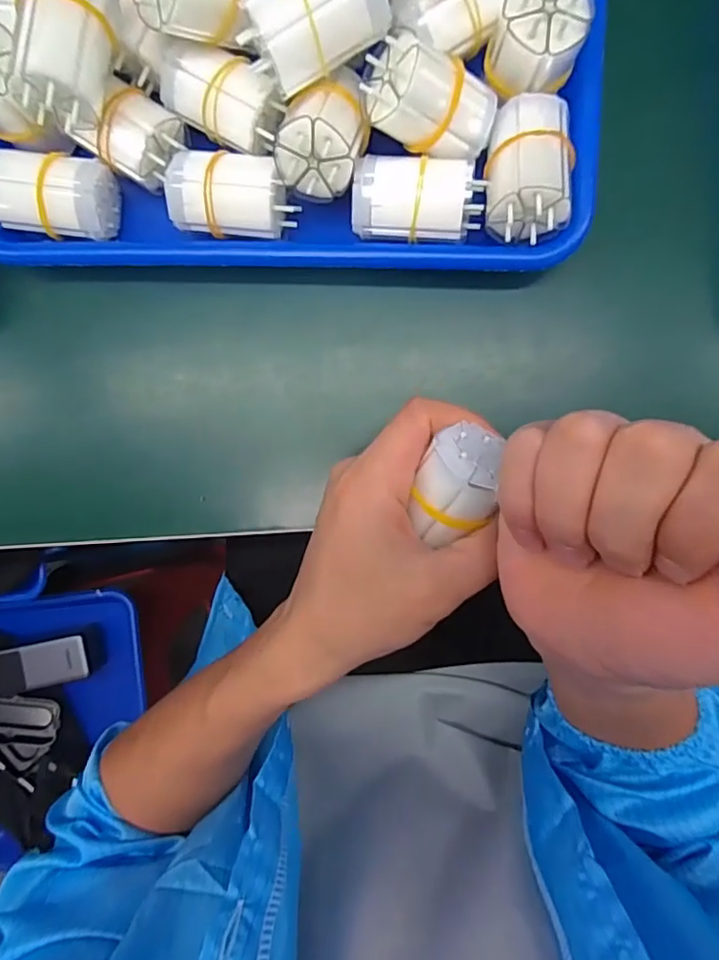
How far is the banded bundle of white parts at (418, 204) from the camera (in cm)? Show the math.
Edge pixels: (351, 202), (483, 204)
Real span ≈ 6.9 cm
Apparent span = sqrt((483 - 351)^2 + (204 - 202)^2) = 132 px
Focal length ≈ 560 px
Distance = focal length * real span / apparent span = 560 * 6.9 / 132 = 29.3 cm
